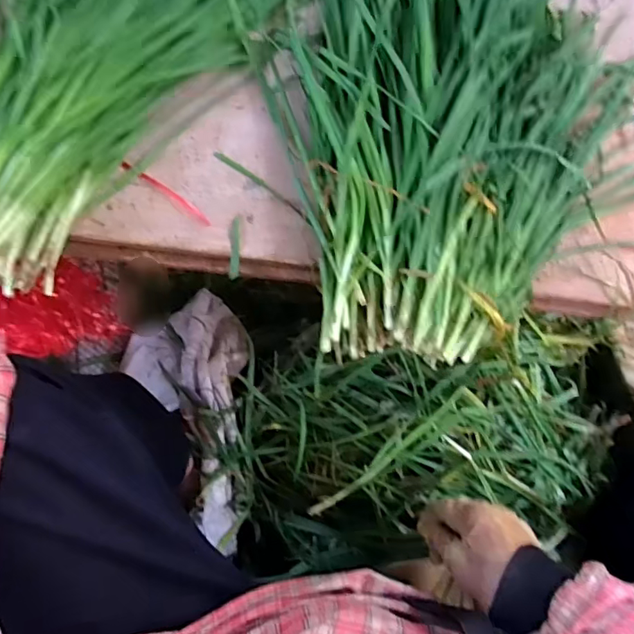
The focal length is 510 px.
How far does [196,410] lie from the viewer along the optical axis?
65.1cm

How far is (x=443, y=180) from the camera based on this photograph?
1.252 ft

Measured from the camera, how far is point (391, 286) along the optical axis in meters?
0.39

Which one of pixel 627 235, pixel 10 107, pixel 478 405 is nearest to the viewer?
pixel 10 107

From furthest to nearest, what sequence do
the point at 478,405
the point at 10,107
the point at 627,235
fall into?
the point at 478,405, the point at 627,235, the point at 10,107

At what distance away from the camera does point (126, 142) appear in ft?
1.49

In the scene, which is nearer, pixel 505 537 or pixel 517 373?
pixel 505 537

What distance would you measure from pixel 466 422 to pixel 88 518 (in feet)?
1.18

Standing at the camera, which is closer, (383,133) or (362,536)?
(383,133)

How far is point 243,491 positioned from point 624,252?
464mm

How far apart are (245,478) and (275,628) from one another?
0.771ft

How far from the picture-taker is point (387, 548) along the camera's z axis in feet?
1.84

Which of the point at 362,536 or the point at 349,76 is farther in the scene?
the point at 362,536

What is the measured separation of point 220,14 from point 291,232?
0.23 m

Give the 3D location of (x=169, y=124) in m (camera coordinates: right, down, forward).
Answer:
(-0.140, -0.182, 0.466)

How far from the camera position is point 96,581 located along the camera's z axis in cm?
38.3

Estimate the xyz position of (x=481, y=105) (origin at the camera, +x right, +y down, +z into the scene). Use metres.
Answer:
(0.133, -0.173, 0.417)

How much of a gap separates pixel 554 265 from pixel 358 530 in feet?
1.12

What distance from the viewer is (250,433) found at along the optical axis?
624 mm

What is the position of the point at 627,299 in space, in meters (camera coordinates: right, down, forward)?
(0.258, -0.017, 0.450)

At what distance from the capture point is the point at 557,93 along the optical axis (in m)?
0.44

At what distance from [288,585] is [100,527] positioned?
15.6 centimetres

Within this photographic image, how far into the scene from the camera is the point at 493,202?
1.275 feet
